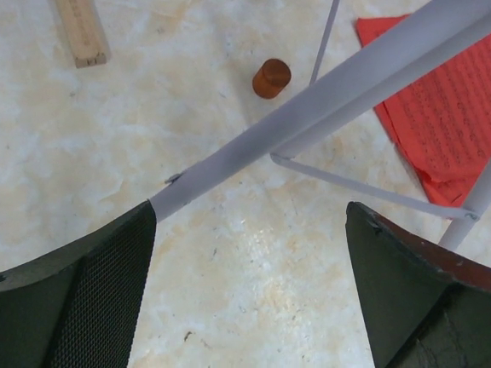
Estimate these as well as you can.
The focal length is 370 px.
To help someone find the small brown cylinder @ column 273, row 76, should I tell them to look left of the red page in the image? yes
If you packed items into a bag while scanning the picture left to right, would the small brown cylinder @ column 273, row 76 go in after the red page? no
